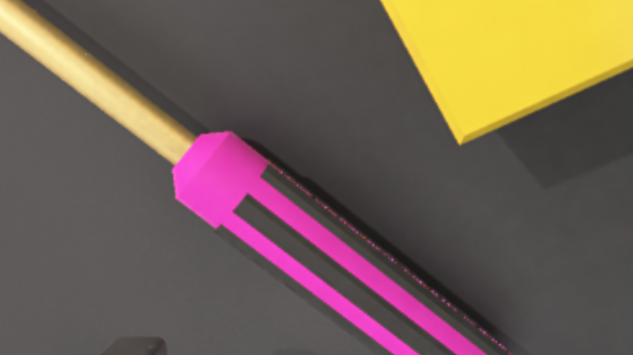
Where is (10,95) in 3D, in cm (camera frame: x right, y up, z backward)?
(-4.7, 1.3, -11.5)

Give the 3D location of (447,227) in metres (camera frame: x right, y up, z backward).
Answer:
(0.020, -0.008, -0.110)

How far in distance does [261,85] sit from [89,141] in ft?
0.100

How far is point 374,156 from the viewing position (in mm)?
107

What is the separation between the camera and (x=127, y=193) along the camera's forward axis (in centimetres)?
11.9

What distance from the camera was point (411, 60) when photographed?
9.9 cm

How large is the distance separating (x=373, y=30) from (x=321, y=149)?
20 mm

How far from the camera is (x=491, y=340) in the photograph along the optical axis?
10.9 centimetres

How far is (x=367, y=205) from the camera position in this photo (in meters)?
0.111

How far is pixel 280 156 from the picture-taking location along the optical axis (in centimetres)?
11.0

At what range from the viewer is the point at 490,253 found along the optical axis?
0.362 feet

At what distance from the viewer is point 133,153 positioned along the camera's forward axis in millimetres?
115

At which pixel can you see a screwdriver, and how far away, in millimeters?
(250, 201), 100 millimeters
